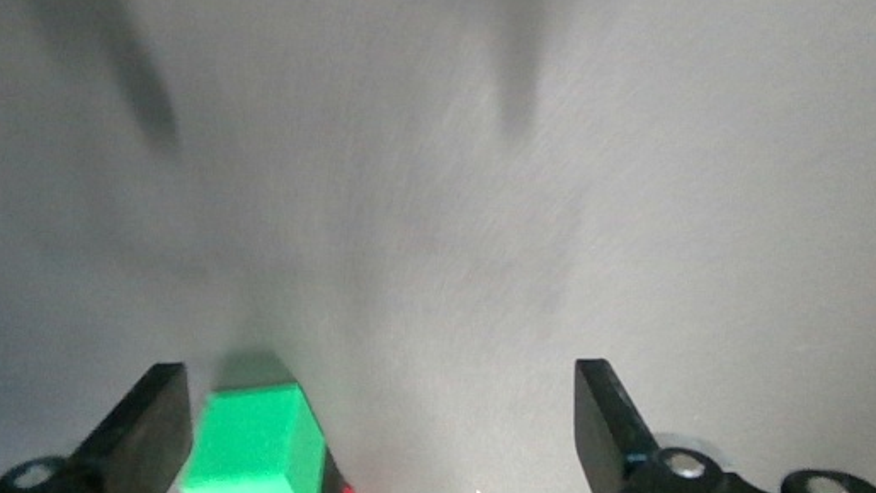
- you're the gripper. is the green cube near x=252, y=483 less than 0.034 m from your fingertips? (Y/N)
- N.
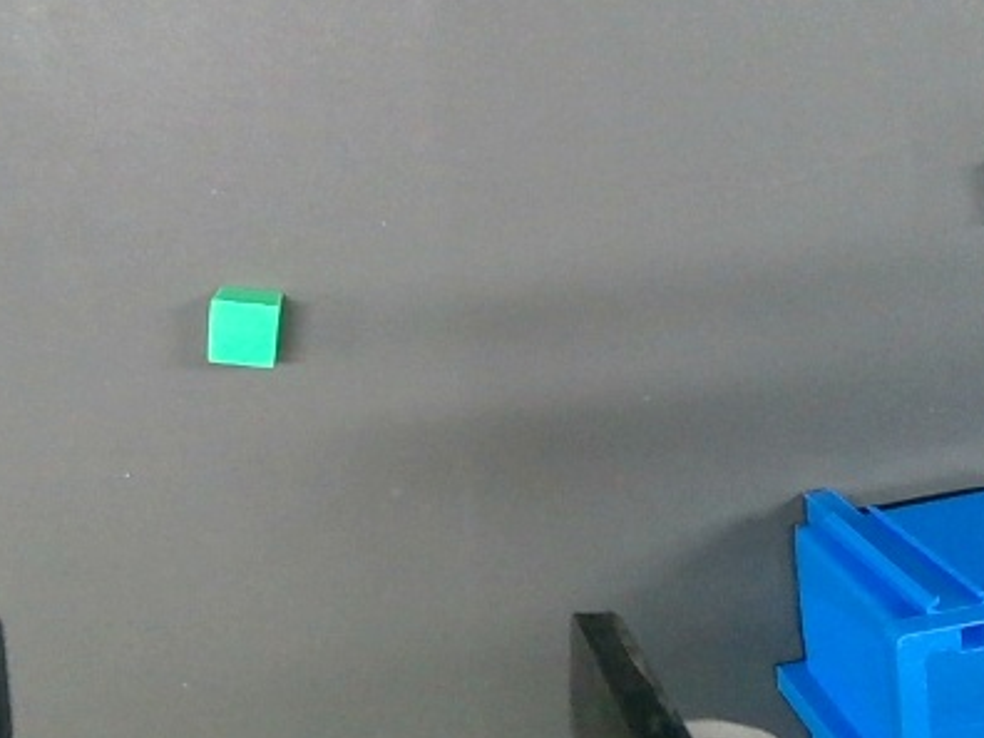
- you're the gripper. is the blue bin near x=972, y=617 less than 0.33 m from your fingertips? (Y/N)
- N.
